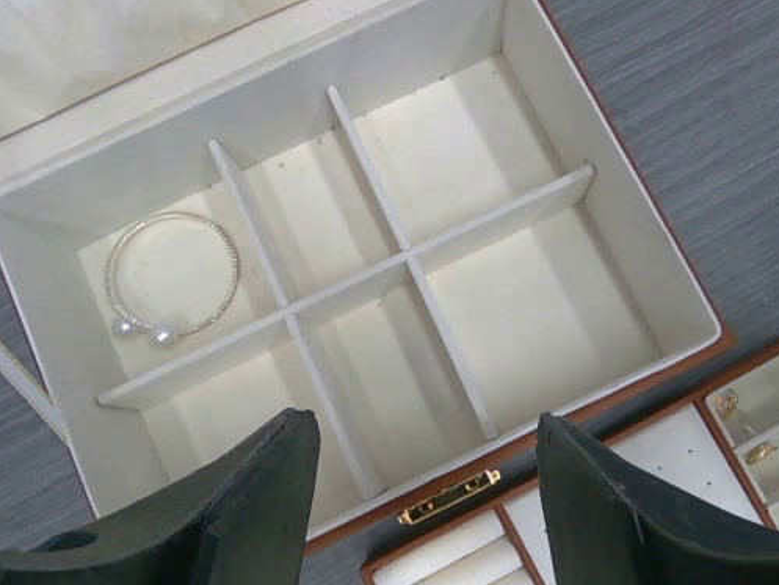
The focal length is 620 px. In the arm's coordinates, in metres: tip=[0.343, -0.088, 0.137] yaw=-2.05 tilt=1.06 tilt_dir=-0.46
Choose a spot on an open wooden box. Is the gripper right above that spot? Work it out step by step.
Open wooden box: at (626, 221)
Going straight down, the gripper lands at: (440, 440)
Error right in the image ≈ 0.074 m
Error up in the image ≈ 0.083 m
Image right, in the arm's axes = (cos(yaw), sin(yaw)) = (cos(-2.05), sin(-2.05)) = (-0.461, -0.887)
Image up, in the arm's axes = (-sin(yaw), cos(yaw)) = (0.887, -0.461)
Move = error right · image right + error up · image up = 0.074 · (-0.461, -0.887) + 0.083 · (0.887, -0.461) = (0.040, -0.104) m
New position = tip + move = (0.343, -0.088) + (0.040, -0.104) = (0.383, -0.192) m
Length of the move = √(0.040² + (-0.104)²) = 0.111 m
Lined up (within 0.02 m)? 0.111 ≥ 0.02, so no
